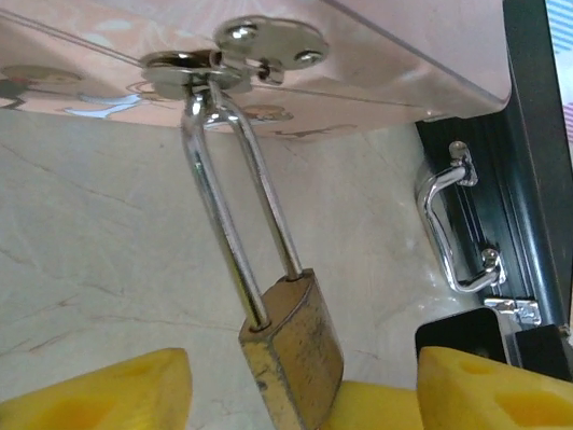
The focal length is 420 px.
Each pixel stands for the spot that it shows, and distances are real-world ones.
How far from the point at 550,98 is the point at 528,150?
0.127 m

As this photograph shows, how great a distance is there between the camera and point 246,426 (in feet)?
0.523

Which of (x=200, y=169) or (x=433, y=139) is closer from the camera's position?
(x=200, y=169)

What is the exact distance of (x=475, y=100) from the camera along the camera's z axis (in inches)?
5.12

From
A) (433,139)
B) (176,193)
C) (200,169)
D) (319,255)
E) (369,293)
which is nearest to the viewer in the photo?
(200,169)

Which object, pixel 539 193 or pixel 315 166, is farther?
pixel 539 193

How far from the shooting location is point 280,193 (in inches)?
7.14

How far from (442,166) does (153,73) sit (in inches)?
9.93

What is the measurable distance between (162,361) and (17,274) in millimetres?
50

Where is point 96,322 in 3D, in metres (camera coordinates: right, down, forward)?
(-0.053, 0.030, 0.120)

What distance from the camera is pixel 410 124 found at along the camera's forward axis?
0.946 ft

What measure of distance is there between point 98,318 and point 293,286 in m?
0.061

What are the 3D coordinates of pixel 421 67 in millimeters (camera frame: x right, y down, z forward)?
(32, -34, 97)

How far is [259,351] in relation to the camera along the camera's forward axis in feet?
0.276

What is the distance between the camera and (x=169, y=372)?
0.277 ft

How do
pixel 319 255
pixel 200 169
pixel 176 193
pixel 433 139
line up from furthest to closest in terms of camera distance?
1. pixel 433 139
2. pixel 319 255
3. pixel 176 193
4. pixel 200 169

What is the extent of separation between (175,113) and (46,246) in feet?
0.164

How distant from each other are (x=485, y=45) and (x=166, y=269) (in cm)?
12.1

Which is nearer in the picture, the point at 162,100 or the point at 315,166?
the point at 162,100

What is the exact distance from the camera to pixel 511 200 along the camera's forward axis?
11.24 inches

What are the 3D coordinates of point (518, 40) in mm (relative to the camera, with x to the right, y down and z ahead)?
(148, -112, 262)

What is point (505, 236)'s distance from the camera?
0.304 m

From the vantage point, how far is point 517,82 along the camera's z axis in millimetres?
253
